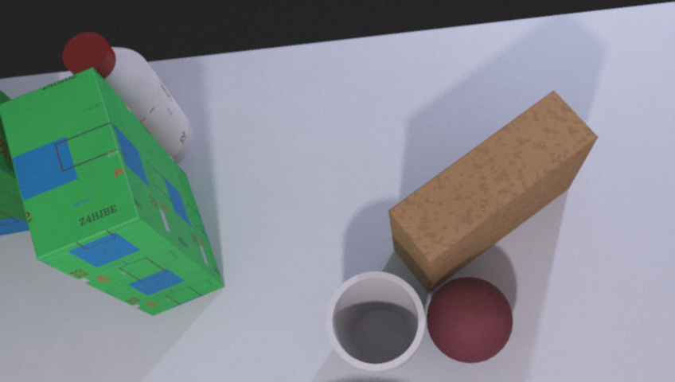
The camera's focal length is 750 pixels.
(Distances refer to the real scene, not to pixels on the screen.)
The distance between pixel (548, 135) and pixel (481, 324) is 12.7 centimetres.
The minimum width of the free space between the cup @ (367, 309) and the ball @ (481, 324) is 0.5 centimetres.
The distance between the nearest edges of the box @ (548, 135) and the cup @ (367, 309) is 1.5 centimetres.
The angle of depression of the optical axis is 70 deg.
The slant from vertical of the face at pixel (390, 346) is 90 deg.
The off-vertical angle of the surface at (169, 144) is 0 deg.
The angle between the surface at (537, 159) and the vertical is 90 deg.
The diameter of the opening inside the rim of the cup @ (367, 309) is 5.4 centimetres.
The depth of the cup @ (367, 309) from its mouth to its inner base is 7.6 centimetres.
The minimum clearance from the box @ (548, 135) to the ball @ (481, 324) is 0.6 centimetres.
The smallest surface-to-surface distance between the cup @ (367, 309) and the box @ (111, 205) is 9.2 centimetres.
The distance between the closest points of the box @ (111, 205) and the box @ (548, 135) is 13.0 centimetres.
